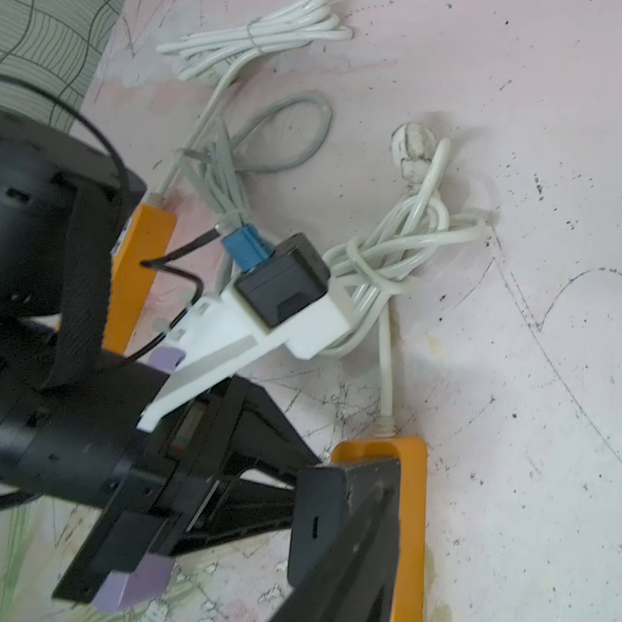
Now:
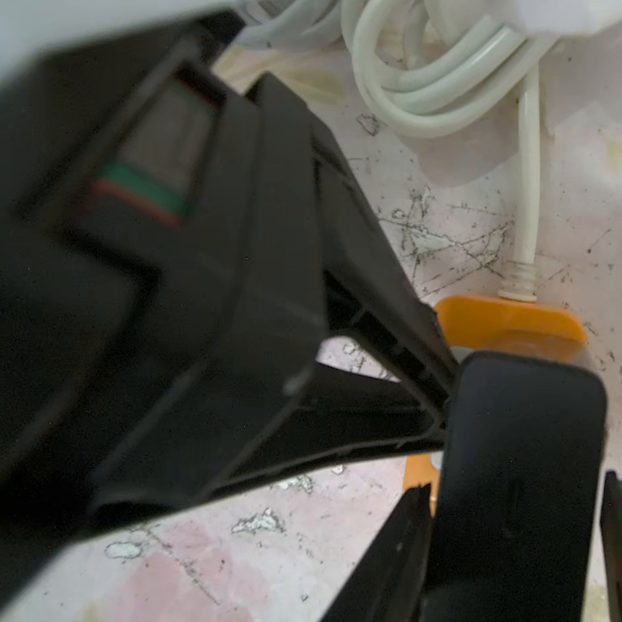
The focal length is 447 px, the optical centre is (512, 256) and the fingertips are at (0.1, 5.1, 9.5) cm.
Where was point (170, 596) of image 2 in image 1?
out of view
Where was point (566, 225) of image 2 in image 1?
[413, 388]
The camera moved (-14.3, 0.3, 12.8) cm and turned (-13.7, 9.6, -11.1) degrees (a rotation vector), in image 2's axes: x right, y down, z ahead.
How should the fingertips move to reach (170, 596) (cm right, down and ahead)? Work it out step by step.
Match in image 1: out of view, so can't triangulate
Depth ≈ 16.9 cm
Right of the camera ≈ -13.0 cm
Down from the camera ≈ 12.0 cm
Offset = (right, down, depth) - fingertips = (-13.0, 12.0, 16.9) - (0.1, 5.1, 9.5) = (-13.1, 6.9, 7.4) cm
Between the fingers? no
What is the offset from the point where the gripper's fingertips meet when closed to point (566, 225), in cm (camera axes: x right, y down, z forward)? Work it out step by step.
Match in image 1: (413, 388)
Lens distortion: small
Corrected for the turn = (413, 388) rotated by (13.7, -9.6, 11.1) degrees = (322, 253)
Parallax in x = 322 - 566 = -244 px
Pixels from centre = 322 - 512 = -190 px
Depth = (focal length × move right - pixels from centre × move ahead) / parallax = (447 × (-14.3) - (-190) × 12.8) / (-244) = (-6392.1 - (-2432)) / (-244) = -3960.1 / (-244) = 16.2 cm
Right of the camera = (x - centre x) × depth / focal length = (566 - 512) × 16.2 / 447 = 2.0 cm
Down from the camera = (y - centre y) × depth / focal length = (225 - 256) × 16.2 / 447 = -1.1 cm
Offset = (right, down, depth) - fingertips = (2.0, -1.1, 16.2) - (0.1, 5.1, 9.5) = (1.9, -6.2, 6.7) cm
Between the fingers? no
